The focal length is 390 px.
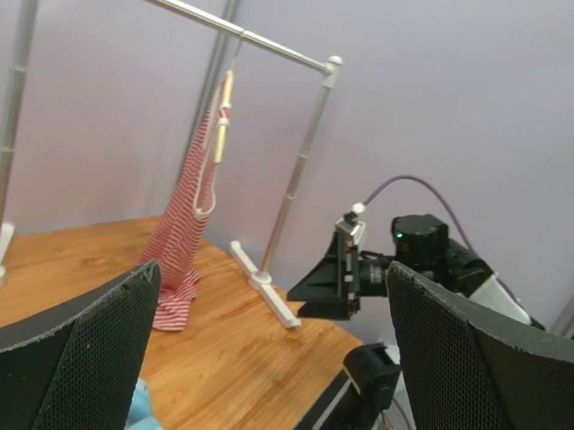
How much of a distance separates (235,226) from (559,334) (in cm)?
81.0

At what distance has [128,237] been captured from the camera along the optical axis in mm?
1000

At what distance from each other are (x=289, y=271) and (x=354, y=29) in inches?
24.67

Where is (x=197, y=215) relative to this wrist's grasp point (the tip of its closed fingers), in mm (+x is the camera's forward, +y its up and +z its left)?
(530, 19, 153)

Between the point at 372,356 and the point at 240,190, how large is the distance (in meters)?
0.633

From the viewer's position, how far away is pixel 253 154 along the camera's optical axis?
1.089 metres

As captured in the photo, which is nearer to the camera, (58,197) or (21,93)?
(21,93)

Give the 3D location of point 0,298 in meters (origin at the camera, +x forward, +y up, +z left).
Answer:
(0.651, -0.146, 0.500)

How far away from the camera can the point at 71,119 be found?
83.4cm

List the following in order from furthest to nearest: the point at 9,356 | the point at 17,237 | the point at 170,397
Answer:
the point at 17,237 > the point at 170,397 > the point at 9,356

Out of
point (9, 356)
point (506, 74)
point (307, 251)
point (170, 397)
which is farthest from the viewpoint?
point (307, 251)

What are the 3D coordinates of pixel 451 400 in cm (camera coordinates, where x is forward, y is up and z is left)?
(9.3, -4.5, -3.9)

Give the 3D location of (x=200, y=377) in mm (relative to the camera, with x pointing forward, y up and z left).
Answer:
(655, -279, 149)

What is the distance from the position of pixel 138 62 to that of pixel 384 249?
2.424 ft

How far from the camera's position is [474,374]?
83 mm

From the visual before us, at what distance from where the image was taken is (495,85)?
780mm

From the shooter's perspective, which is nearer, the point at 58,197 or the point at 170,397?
the point at 170,397

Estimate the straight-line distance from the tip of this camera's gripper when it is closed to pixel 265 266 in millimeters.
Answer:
851

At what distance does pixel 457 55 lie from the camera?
2.652ft

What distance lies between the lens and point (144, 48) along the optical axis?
0.907 meters

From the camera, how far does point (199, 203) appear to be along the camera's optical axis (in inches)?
26.94

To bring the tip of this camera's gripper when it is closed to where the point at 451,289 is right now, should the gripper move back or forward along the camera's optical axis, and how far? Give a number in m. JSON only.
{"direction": "forward", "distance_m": 0.399}

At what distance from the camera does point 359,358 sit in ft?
2.118

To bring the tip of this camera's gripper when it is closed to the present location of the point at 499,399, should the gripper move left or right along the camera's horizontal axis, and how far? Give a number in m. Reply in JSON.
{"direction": "right", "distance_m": 0.046}

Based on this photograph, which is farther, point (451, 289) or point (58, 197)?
point (58, 197)

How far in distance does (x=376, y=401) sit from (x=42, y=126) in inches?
32.65

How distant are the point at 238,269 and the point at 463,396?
99.1cm
